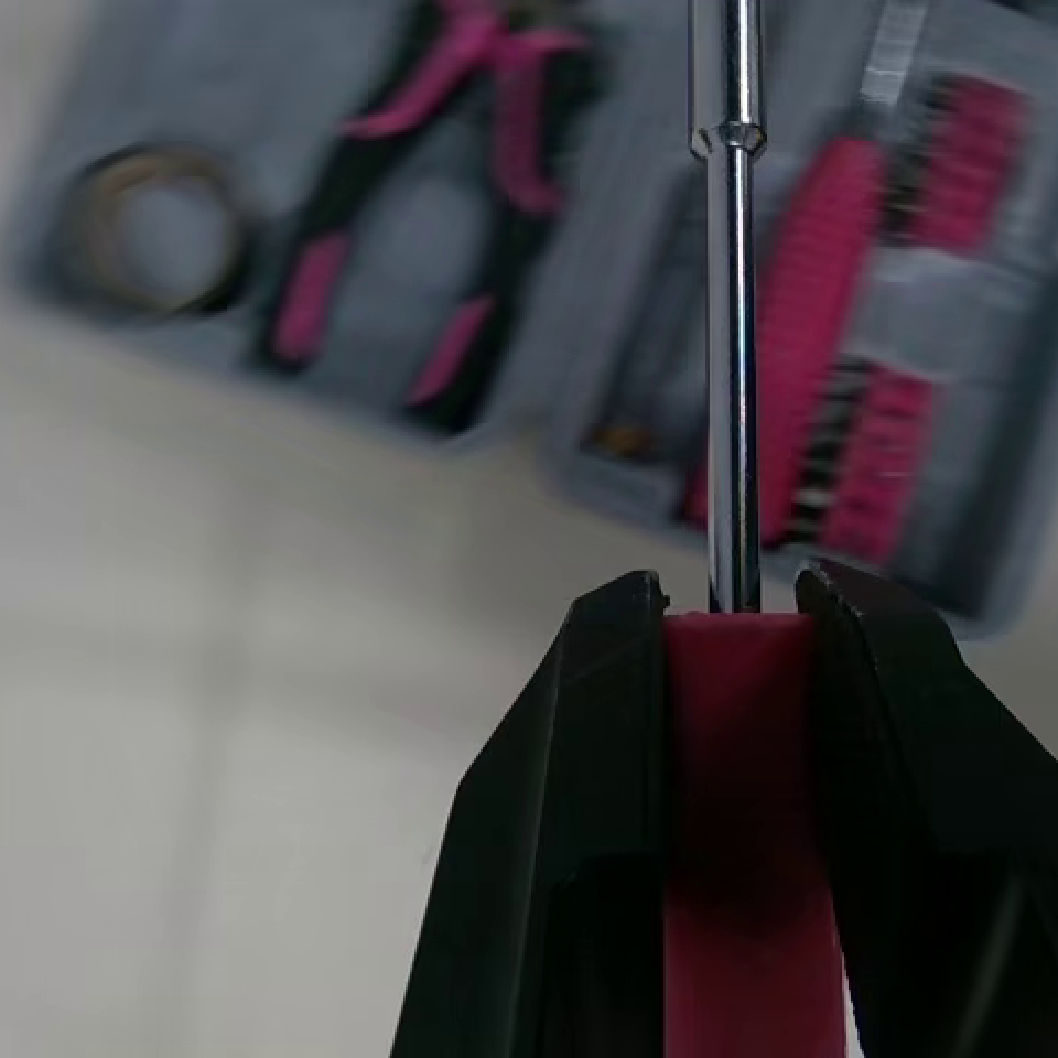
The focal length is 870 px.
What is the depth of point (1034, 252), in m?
0.22
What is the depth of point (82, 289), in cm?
19.4
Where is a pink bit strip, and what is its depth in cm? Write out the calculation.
Pixel: (461, 331)
Opposite edges: (422, 402), (480, 298)
Size in the image = sqrt((480 - 422)^2 + (402 - 298)^2) = 119 px
Physical size: about 2.8 cm
Distance = focal length * physical size / size in the image = 870 * 2.8 / 119 = 20.5 cm
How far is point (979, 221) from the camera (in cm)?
21.6
